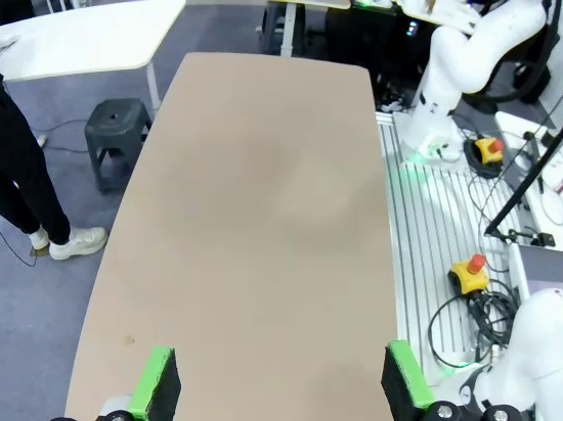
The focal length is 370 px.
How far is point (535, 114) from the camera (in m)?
2.652
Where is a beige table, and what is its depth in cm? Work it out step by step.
Location: (262, 226)
Edge pixels: (98, 272), (392, 269)
Size in the image = √((392 - 98)² + (272 - 269)²) = 294 px
Actual size ≈ 60.1 cm
Depth = focal length × actual size / size in the image = 370 × 60.1 / 294 = 75.6 cm
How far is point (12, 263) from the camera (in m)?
1.606
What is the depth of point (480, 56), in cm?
73.7
